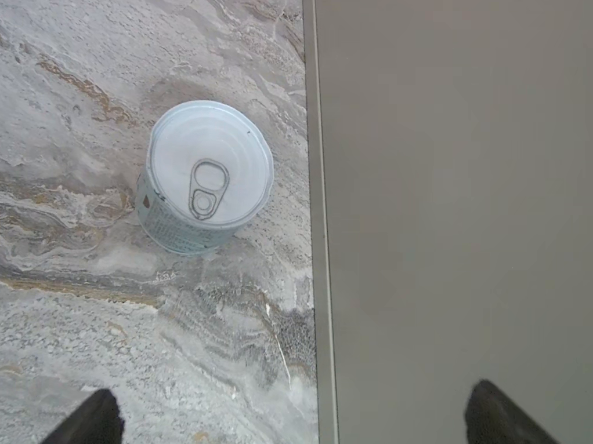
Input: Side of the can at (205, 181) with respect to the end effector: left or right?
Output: left
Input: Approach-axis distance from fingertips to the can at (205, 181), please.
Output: 0.137 metres
